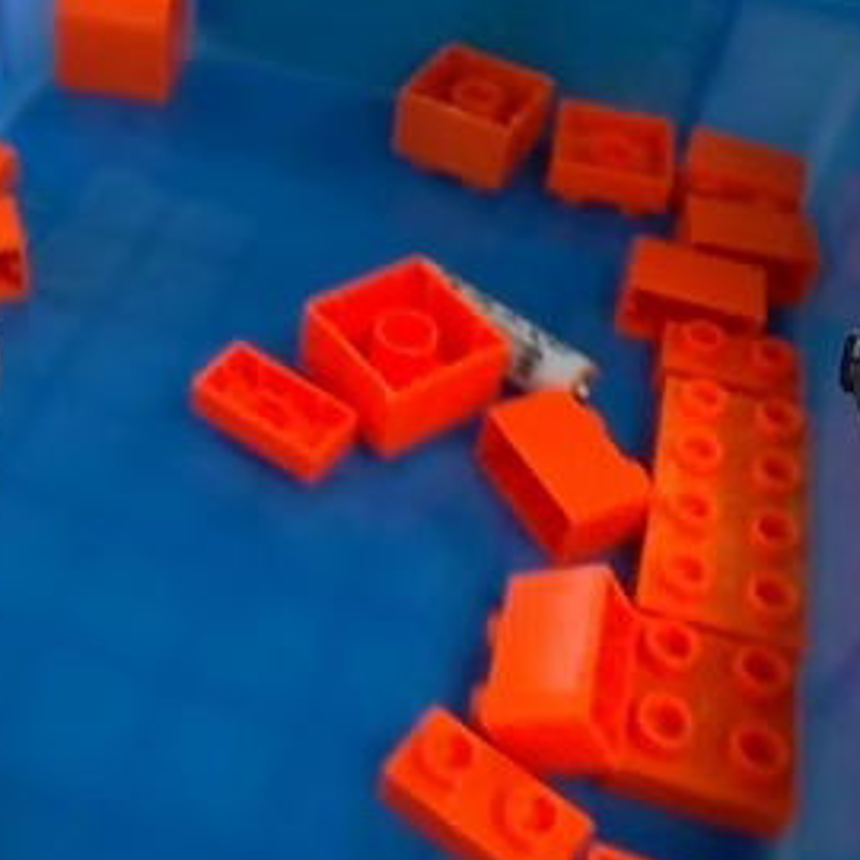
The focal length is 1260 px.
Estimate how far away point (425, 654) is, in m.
0.219
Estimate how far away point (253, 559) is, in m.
0.233
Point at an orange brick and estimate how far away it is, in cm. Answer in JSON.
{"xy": [482, 807], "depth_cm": 18.9}
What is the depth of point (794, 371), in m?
0.257
